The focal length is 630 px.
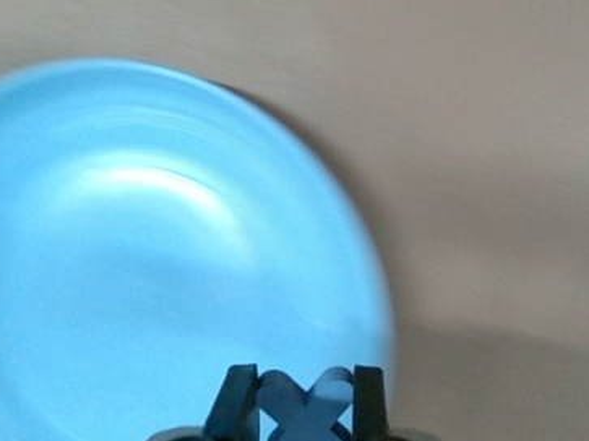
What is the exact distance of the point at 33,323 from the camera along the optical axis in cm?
25.9

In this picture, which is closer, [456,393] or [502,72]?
[502,72]

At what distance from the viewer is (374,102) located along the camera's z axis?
232 millimetres

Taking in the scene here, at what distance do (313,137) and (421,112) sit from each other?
0.041m

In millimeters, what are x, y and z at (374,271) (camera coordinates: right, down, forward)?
(27, 17, 215)

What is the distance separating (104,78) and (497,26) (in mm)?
142

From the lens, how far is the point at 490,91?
0.224m

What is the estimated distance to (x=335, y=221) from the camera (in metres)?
0.219

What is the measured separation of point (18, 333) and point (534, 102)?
0.719 ft

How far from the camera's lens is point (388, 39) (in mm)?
227

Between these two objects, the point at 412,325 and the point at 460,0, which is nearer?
the point at 460,0

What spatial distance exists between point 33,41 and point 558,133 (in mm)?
205

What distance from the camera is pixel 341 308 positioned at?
9.10 inches

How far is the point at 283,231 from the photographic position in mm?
235

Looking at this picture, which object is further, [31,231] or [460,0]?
[31,231]

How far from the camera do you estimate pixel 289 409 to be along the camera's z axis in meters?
0.160

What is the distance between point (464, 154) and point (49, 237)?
0.535 ft

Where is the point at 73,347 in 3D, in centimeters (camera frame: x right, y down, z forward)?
(-8.7, 5.0, 25.9)

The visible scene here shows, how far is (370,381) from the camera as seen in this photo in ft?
0.495

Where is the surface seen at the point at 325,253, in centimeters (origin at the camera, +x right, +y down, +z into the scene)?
(1.1, 1.2, 22.9)

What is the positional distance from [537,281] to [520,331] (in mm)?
21
